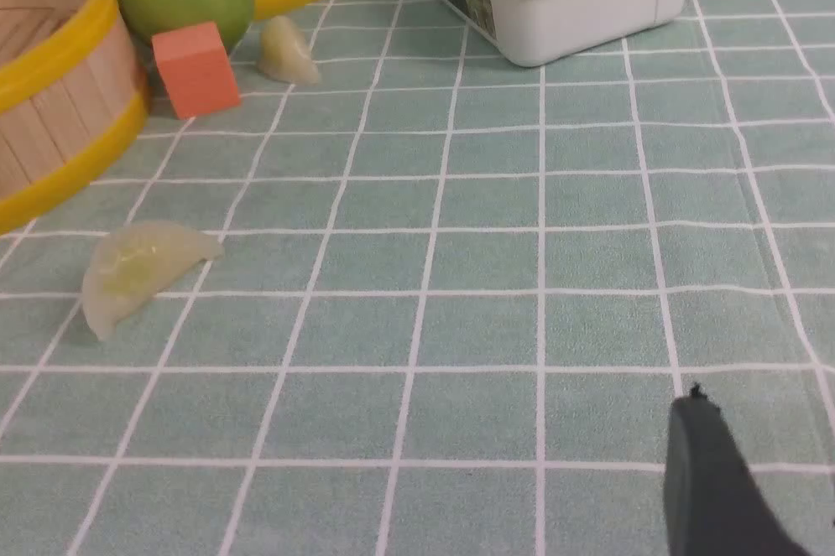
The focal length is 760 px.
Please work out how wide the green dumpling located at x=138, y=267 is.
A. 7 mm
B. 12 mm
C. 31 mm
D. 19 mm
C
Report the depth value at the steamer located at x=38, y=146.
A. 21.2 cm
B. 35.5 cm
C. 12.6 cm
B
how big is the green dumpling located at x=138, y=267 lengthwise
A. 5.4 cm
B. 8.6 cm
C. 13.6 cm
A
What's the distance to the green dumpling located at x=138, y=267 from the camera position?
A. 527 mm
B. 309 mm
B
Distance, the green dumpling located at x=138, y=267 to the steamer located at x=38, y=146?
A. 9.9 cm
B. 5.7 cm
A
